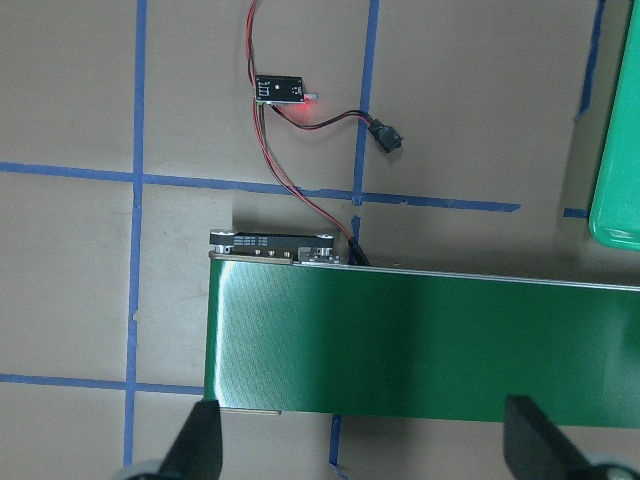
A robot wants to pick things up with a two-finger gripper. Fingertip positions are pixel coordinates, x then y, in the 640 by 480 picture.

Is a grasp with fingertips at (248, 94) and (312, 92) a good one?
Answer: Yes

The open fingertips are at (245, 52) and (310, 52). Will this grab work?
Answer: No

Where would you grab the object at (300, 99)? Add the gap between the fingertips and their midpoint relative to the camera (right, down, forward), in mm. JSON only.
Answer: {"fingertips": [[279, 64], [281, 116]], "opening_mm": 53, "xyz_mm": [-45, -160, 491]}

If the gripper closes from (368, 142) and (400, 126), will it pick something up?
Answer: Yes

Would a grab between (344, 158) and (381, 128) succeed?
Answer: No

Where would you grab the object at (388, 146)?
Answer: [[368, 146], [396, 119]]

